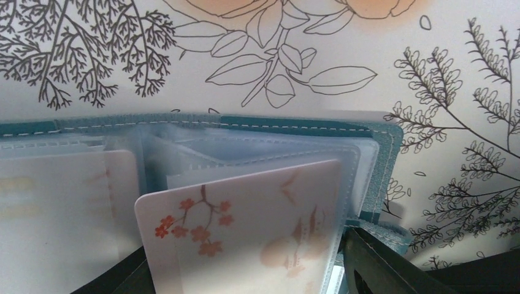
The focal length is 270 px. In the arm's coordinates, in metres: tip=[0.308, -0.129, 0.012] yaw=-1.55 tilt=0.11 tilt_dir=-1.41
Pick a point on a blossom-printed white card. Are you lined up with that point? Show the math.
Blossom-printed white card: pixel (239, 233)
Going straight down, the gripper lands at: (266, 242)
Error right in the image ≈ -0.010 m
Error up in the image ≈ 0.014 m
Image right, in the arm's axes = (cos(yaw), sin(yaw)) = (cos(-1.55), sin(-1.55)) = (0.021, -1.000)
Image up, in the arm's axes = (-sin(yaw), cos(yaw)) = (1.000, 0.021)
Move = error right * image right + error up * image up = -0.010 * (0.021, -1.000) + 0.014 * (1.000, 0.021) = (0.014, 0.010) m
Target = tip + move = (0.308, -0.129) + (0.014, 0.010) = (0.322, -0.119) m
Length of the move = sqrt(0.014^2 + 0.010^2) = 0.017 m
Lined up (within 0.02 m)? 0.017 < 0.02, so yes
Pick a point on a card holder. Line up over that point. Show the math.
Card holder: pixel (168, 151)
Going straight down, the gripper lands at: (266, 242)
Error right in the image ≈ -0.030 m
Error up in the image ≈ 0.036 m
Image right, in the arm's axes = (cos(yaw), sin(yaw)) = (cos(-1.55), sin(-1.55)) = (0.021, -1.000)
Image up, in the arm's axes = (-sin(yaw), cos(yaw)) = (1.000, 0.021)
Move = error right * image right + error up * image up = -0.030 * (0.021, -1.000) + 0.036 * (1.000, 0.021) = (0.035, 0.031) m
Target = tip + move = (0.308, -0.129) + (0.035, 0.031) = (0.343, -0.098) m
Length of the move = sqrt(0.035^2 + 0.031^2) = 0.047 m
Lined up before the move (within 0.02 m)? 0.047 >= 0.02, so no
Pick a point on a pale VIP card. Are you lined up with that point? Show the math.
Pale VIP card: pixel (69, 194)
Going straight down, the gripper lands at: (266, 242)
Error right in the image ≈ -0.059 m
Error up in the image ≈ 0.026 m
Image right, in the arm's axes = (cos(yaw), sin(yaw)) = (cos(-1.55), sin(-1.55)) = (0.021, -1.000)
Image up, in the arm's axes = (-sin(yaw), cos(yaw)) = (1.000, 0.021)
Move = error right * image right + error up * image up = -0.059 * (0.021, -1.000) + 0.026 * (1.000, 0.021) = (0.025, 0.060) m
Target = tip + move = (0.308, -0.129) + (0.025, 0.060) = (0.333, -0.069) m
Length of the move = sqrt(0.025^2 + 0.060^2) = 0.065 m
Lined up (within 0.02 m)? 0.065 >= 0.02, so no
